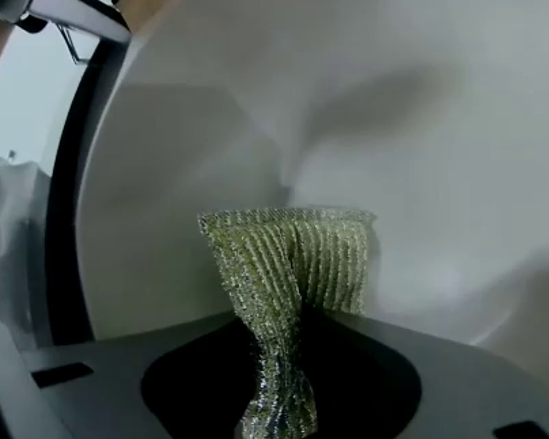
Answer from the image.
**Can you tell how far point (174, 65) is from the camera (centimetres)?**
~9.0 centimetres

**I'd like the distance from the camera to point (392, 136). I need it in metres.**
~0.109 metres

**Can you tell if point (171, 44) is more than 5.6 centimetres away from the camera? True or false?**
true

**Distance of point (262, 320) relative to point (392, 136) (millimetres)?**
~126 millimetres

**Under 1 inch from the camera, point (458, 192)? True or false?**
false

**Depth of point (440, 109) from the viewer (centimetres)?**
~9.2 centimetres

